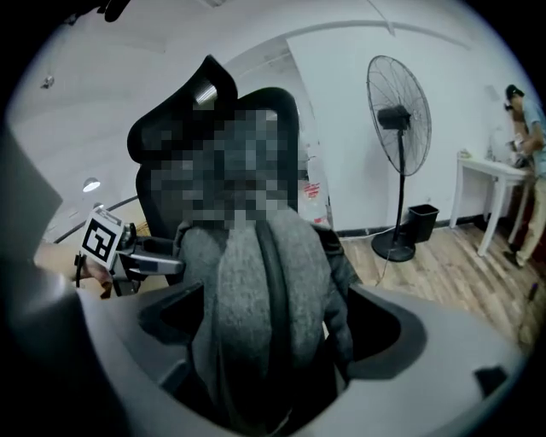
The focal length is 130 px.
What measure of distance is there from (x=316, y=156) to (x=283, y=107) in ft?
6.968

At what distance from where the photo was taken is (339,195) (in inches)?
46.39

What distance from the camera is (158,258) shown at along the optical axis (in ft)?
0.582

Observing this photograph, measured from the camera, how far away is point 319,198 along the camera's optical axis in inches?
53.70

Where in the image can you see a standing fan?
[398, 115]

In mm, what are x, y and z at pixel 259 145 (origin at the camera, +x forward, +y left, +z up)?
(212, 25, 136)

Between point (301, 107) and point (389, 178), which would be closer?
point (389, 178)

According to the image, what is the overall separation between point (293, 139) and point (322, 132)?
107.8cm

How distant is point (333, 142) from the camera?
38.48 inches

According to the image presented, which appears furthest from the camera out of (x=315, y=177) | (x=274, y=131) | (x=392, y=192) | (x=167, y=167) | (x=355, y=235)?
(x=315, y=177)

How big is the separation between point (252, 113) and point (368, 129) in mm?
1175

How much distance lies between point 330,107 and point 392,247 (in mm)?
1329

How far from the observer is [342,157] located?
1.007 metres

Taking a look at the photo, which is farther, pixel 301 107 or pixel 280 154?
pixel 301 107

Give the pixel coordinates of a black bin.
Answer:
(423, 222)

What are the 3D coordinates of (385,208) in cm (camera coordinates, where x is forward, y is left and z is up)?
(103.4, -110.6, 11.6)

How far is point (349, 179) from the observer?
107.4 cm

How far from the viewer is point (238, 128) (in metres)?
0.214

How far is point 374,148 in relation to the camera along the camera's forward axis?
850 mm
